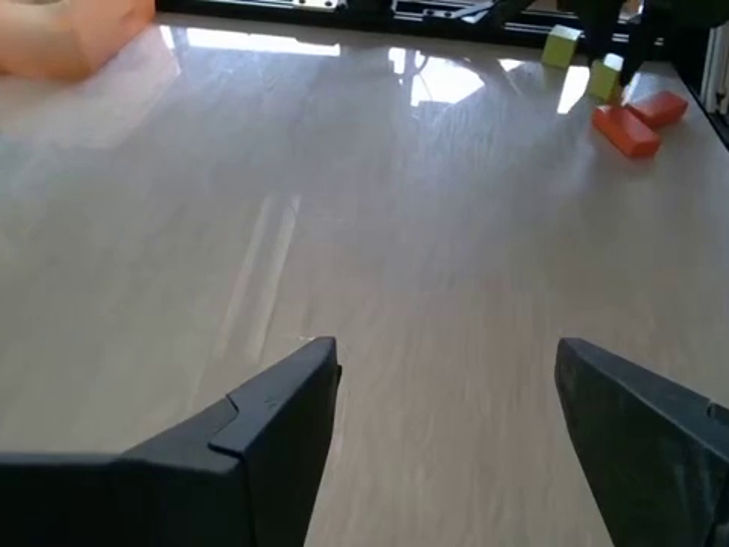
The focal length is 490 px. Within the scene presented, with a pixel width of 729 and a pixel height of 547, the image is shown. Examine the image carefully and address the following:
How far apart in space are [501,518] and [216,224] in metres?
0.25

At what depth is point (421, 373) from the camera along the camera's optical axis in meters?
0.27

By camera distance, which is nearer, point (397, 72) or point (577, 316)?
point (577, 316)

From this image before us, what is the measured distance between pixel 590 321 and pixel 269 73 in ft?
1.24

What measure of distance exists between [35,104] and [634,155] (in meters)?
0.52

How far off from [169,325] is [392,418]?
139mm

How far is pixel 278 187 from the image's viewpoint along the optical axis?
37.3 centimetres

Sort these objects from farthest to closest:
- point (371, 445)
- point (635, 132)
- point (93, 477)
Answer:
1. point (635, 132)
2. point (371, 445)
3. point (93, 477)

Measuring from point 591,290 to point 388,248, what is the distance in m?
0.14

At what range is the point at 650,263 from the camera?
32.9 centimetres

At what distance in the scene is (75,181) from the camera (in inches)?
14.66

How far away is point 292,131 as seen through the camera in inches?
16.69

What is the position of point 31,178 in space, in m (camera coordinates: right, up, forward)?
(-0.246, 0.070, 0.374)

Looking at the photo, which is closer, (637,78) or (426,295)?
(426,295)

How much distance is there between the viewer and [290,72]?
0.49 meters

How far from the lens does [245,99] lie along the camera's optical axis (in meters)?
0.46

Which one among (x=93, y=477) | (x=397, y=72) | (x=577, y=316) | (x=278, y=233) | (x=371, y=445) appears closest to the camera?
(x=93, y=477)

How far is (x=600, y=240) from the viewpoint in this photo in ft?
1.12

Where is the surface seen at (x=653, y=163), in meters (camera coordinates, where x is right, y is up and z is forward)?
(0.248, 0.095, 0.408)

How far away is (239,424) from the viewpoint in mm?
68

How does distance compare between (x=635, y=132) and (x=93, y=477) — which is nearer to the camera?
(x=93, y=477)

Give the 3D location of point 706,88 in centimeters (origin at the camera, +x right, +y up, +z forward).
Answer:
(34.7, 18.7, 47.8)

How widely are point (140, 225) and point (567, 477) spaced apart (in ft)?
1.00
